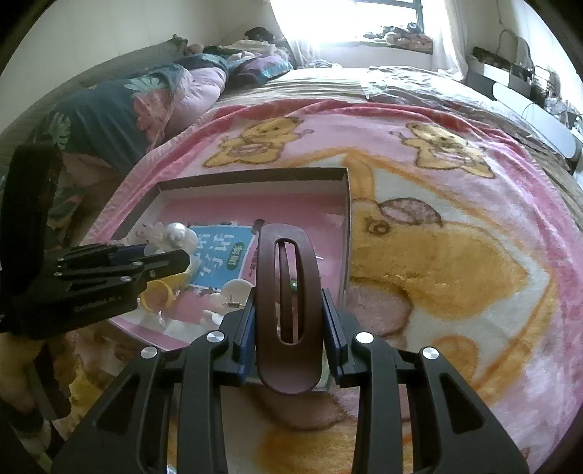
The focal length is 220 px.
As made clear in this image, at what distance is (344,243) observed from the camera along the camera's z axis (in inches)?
8.09

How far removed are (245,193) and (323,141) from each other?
0.186 m

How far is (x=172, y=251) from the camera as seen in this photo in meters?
0.157

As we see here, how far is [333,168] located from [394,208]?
0.087m

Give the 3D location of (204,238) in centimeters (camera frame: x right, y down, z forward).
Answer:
(-10.1, -0.2, 25.3)

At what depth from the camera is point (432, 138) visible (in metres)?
0.344

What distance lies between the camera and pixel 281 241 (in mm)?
131

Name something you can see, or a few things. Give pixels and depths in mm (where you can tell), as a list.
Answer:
- folded floral quilt (109, 120)
- dark brown oval hair clip (288, 292): 109 mm
- pink bear-print blanket (437, 219): 220 mm

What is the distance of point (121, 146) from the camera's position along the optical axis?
37.1cm

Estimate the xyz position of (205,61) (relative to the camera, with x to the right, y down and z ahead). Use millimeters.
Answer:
(-385, -819, 729)

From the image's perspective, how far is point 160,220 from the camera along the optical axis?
307 millimetres

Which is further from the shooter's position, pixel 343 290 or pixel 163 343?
pixel 163 343

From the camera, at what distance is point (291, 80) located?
93.8cm

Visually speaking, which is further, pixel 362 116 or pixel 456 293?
pixel 362 116

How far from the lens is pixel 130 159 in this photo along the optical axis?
0.401 metres

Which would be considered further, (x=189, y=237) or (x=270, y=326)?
(x=189, y=237)

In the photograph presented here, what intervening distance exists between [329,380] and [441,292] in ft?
0.429

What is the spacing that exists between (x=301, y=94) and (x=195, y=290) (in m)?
0.773
